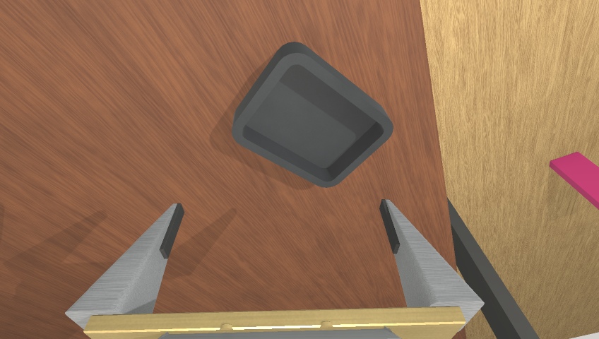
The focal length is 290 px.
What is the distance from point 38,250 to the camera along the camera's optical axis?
303 mm

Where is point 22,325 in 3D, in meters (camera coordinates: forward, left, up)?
(0.401, 0.378, -0.213)

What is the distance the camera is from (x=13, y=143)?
22.0cm

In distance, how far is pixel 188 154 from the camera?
24.1 cm

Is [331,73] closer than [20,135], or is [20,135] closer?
[331,73]

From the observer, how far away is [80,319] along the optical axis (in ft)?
0.34

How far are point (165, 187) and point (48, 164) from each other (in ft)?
0.29

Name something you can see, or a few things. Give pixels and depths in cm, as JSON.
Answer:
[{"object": "tray", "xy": [309, 118], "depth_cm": 22.6}]

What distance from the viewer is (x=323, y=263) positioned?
1.208ft

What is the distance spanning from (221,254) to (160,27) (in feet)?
0.80

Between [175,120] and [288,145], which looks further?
[288,145]

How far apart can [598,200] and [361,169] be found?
144.1 centimetres

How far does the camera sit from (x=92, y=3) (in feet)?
0.55

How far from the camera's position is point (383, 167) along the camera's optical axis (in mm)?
271

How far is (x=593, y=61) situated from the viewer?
104.6cm

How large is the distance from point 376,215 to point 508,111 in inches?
45.49

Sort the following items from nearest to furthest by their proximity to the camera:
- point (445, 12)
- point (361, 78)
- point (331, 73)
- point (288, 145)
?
point (331, 73), point (361, 78), point (288, 145), point (445, 12)

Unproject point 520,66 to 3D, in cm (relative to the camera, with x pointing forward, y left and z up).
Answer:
(103.2, -77.9, 36.4)
